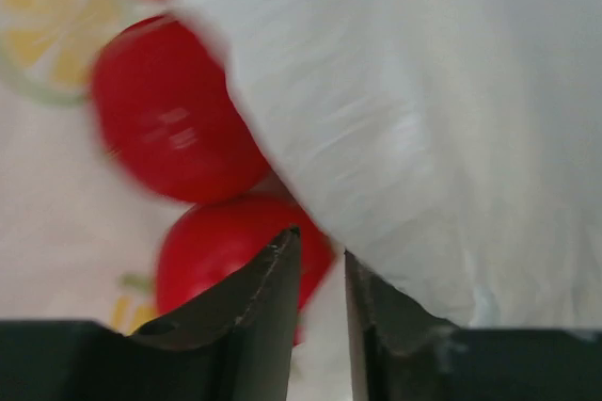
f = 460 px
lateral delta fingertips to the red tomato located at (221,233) left by 4 cm
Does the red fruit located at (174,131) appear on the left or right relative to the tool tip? left
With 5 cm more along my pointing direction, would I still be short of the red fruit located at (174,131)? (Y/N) N
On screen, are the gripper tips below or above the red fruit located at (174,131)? below
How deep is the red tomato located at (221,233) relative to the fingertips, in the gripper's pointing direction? about 2 cm
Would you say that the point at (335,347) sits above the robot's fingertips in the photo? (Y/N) N
